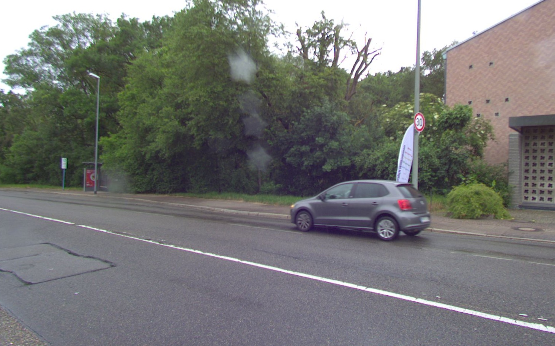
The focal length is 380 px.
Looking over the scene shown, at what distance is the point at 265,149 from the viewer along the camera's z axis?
75.3 feet

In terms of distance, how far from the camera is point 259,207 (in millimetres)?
18839

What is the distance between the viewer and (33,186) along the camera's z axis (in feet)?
163

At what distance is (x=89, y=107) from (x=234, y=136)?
81.7 ft

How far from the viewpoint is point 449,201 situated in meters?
8.28

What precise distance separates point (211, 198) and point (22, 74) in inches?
1381

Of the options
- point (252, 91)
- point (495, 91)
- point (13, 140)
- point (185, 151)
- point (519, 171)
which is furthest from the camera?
point (13, 140)

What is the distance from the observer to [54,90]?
43084mm

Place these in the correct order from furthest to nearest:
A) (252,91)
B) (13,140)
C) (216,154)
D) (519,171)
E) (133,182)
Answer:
(13,140) → (133,182) → (216,154) → (252,91) → (519,171)

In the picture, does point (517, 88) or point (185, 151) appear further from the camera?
point (185, 151)

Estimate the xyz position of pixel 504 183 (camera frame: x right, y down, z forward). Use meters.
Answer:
(10.12, 0.48, 16.50)

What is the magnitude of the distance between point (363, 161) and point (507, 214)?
295 inches

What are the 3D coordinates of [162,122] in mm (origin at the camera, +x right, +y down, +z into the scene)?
(-7977, -3456, 26689)

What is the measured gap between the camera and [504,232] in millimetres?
10061

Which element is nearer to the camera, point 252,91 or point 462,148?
point 462,148

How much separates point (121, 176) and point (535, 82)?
31229mm

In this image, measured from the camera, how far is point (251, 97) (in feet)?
75.7

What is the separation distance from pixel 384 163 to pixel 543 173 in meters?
6.95

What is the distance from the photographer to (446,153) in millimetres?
16993

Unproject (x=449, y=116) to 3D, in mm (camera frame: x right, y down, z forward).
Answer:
(8205, -2620, 17695)

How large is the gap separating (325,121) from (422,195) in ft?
37.4

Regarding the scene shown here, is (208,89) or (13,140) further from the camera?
(13,140)

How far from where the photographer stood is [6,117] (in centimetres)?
5657
